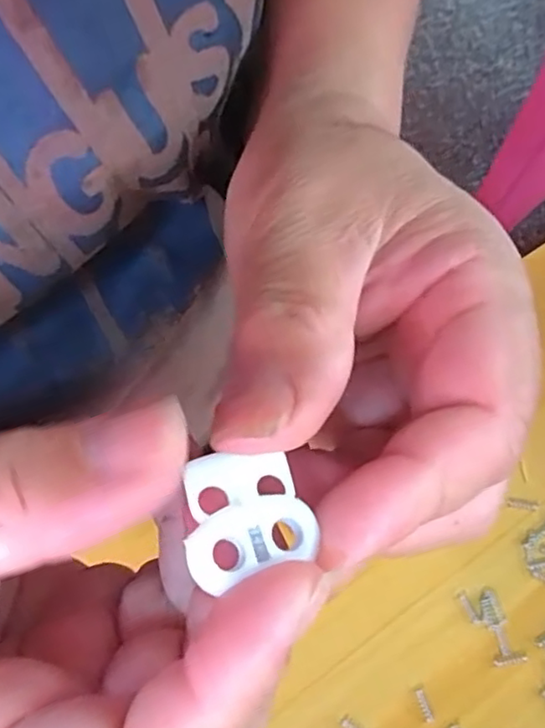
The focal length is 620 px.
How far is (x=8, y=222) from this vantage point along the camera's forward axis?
6.92 inches

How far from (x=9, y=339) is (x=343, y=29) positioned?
5.50 inches

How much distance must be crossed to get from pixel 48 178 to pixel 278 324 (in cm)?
9.6

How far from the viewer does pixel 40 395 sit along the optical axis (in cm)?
21.2

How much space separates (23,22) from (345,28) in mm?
93

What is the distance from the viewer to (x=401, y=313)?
13.0 cm

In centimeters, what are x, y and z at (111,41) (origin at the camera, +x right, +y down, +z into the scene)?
(-4.0, -7.8, 16.9)

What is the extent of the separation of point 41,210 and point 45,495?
0.111 metres

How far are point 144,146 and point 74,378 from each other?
0.264 feet

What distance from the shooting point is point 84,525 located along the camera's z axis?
0.295ft

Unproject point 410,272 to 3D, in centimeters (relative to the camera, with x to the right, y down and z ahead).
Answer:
(2.7, -1.7, 12.8)

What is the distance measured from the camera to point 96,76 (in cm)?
17.0

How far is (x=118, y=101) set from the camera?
174 mm

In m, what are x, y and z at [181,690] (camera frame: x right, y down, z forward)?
(-0.013, 0.047, 0.083)

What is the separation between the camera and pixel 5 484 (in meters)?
0.090

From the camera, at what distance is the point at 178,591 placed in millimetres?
114

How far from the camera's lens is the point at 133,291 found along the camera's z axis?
0.219 metres
